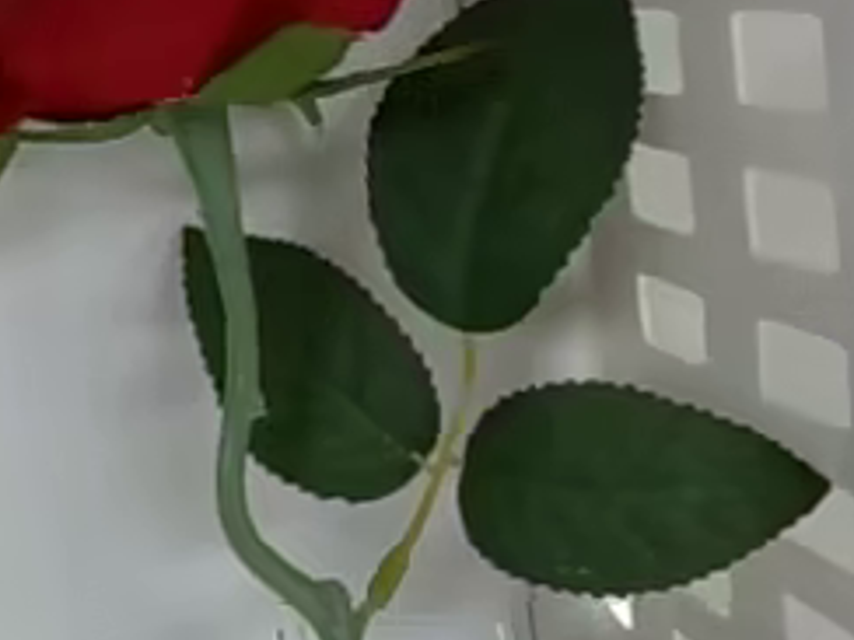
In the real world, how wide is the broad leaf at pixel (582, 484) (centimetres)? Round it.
Approx. 3 centimetres
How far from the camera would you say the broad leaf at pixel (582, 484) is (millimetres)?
Approx. 217 millimetres
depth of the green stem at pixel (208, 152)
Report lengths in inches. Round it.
Approx. 8 inches
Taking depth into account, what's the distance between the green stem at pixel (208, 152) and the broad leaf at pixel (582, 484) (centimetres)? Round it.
Approx. 8 centimetres
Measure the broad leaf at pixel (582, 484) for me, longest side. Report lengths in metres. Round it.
Approx. 0.05 metres
